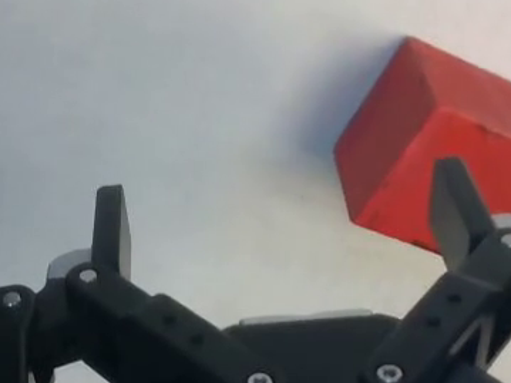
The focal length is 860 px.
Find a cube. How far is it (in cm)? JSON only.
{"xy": [434, 107], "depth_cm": 26.7}
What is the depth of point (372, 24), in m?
0.30
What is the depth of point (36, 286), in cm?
37.8
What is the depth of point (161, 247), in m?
0.36
